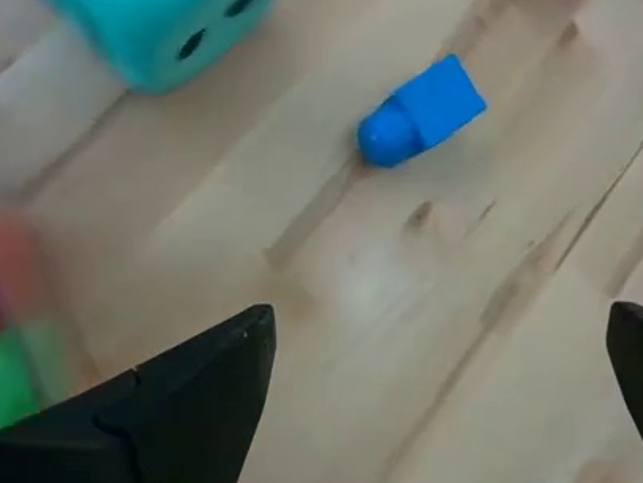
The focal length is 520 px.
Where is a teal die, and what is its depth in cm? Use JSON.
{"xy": [164, 0], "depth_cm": 16.6}
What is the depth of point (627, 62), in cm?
32.0
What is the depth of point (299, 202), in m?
0.252
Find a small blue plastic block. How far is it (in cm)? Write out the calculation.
Pixel: (435, 104)
Opposite edges: (363, 154), (470, 81)
Size in pixels = sqrt((470 - 363)^2 + (154 - 81)^2) = 130 px
Actual size ≈ 6.3 cm
Distance = focal length * actual size / size in pixels = 520 * 6.3 / 130 = 25.2 cm
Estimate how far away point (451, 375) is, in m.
0.276
